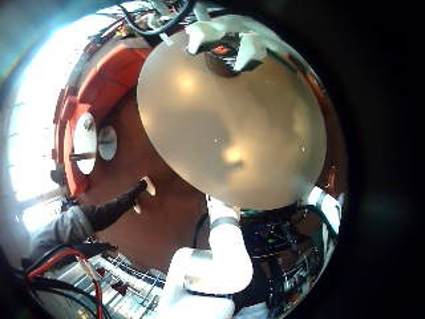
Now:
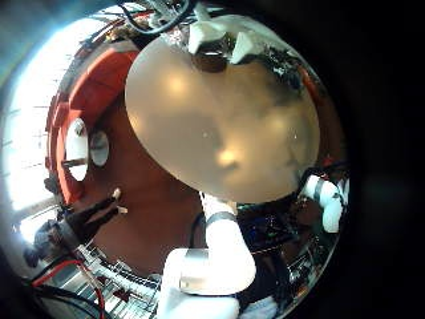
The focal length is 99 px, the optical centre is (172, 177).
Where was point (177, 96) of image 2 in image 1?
[187, 96]
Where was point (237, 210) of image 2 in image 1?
[240, 216]
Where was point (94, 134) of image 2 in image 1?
[103, 129]
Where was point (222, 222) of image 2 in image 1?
[226, 226]
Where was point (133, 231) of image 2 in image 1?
[136, 227]
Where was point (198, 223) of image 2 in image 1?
[202, 225]
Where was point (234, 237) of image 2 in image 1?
[236, 240]
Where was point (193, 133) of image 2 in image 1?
[202, 134]
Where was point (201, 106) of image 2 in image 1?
[211, 108]
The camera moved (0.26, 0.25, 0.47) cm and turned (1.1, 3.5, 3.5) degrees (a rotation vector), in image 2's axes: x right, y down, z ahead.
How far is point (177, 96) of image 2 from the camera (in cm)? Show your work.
Same point in image 1: (187, 96)
Lens distortion: too large to triangulate
Depth ≈ 25.9 cm
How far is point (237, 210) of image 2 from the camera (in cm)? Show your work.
Same point in image 1: (240, 216)
Lens distortion: too large to triangulate
Depth ≈ 34.8 cm
